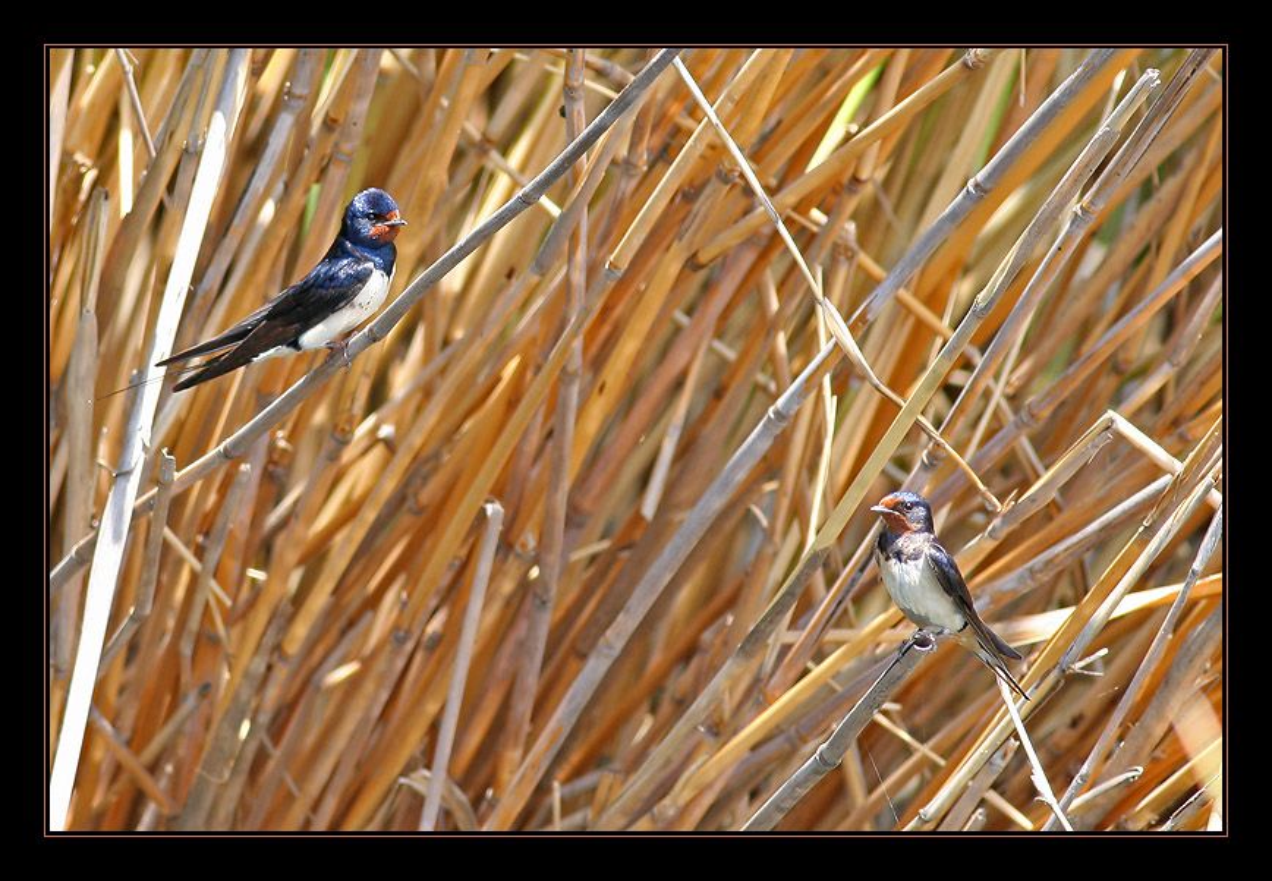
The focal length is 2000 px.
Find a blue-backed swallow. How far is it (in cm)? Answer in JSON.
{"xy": [314, 296], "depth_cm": 104.2}
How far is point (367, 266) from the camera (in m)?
1.05
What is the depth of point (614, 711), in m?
1.22
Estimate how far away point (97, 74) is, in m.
1.13
